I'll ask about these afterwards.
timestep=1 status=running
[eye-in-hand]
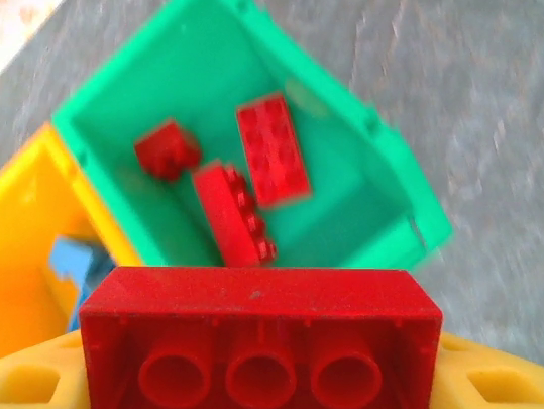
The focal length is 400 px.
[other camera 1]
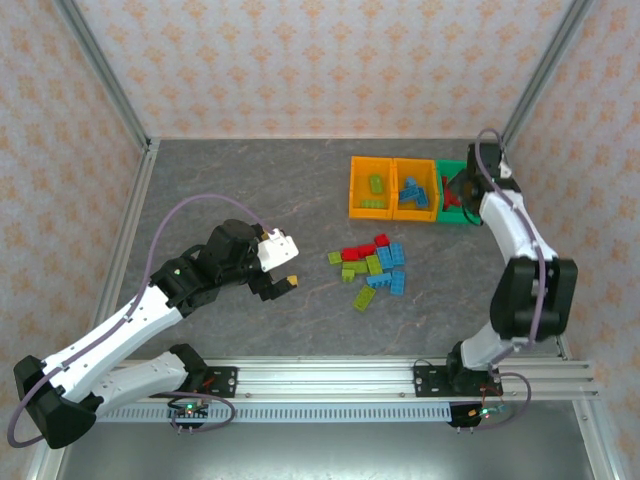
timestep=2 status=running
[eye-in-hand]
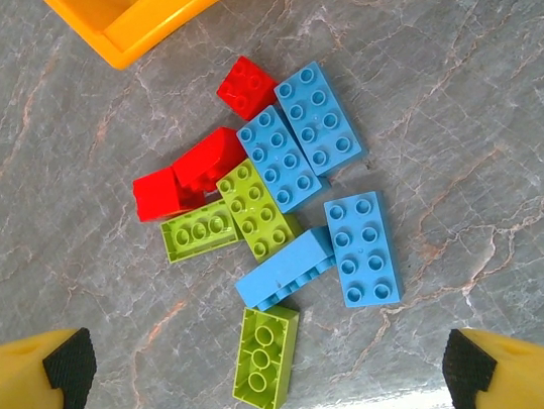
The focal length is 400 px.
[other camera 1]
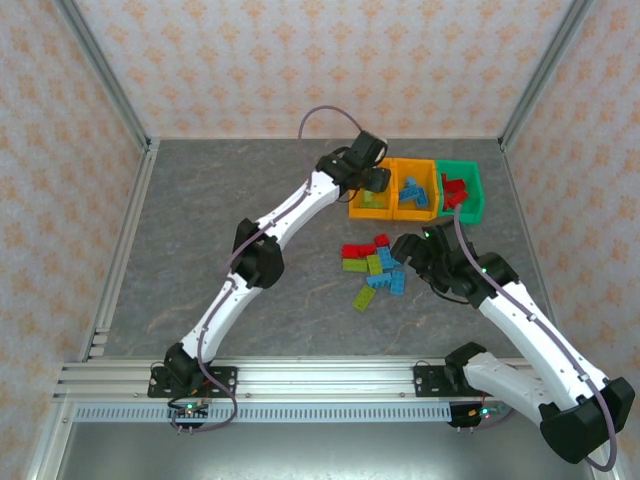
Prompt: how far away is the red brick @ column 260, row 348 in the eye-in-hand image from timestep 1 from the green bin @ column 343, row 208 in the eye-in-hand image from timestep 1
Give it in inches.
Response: Around 7 in.

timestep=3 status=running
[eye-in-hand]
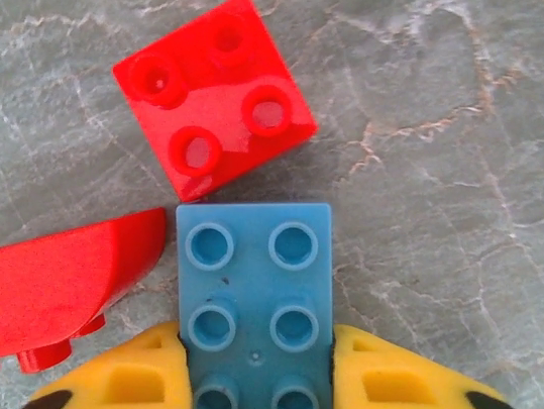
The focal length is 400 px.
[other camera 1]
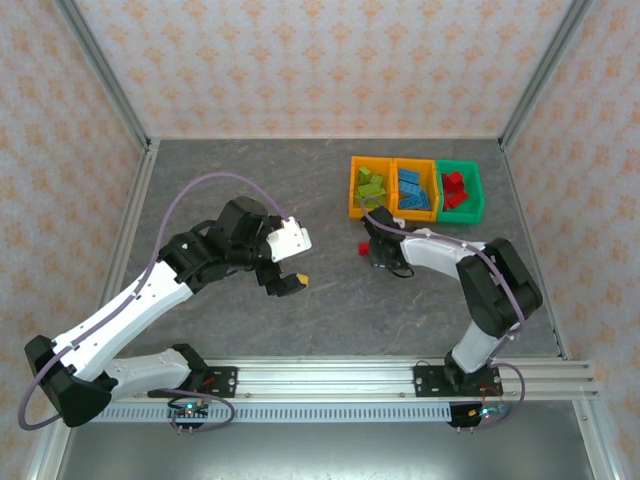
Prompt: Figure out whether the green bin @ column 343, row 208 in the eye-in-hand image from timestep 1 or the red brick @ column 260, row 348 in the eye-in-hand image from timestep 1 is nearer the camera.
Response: Going with the red brick.

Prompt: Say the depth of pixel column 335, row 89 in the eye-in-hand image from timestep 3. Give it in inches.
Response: The depth is 4 in.

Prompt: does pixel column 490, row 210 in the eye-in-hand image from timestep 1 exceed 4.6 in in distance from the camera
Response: yes

